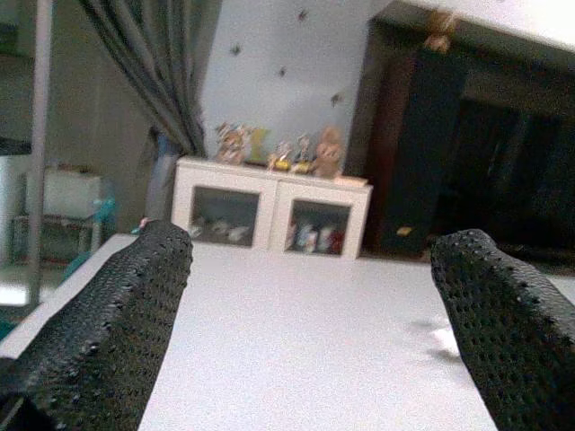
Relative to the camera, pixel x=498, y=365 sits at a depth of seven centimetres.
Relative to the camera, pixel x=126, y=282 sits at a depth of seven centimetres.
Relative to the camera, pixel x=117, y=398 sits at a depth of six centimetres.
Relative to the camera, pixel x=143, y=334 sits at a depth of seven centimetres.
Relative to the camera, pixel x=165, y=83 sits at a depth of one hundred forty-three centimetres.
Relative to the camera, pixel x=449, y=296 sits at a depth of nine centimetres.
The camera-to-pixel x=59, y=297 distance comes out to fifty-two centimetres.
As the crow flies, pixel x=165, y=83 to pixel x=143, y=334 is one hundred fifty-two centimetres.
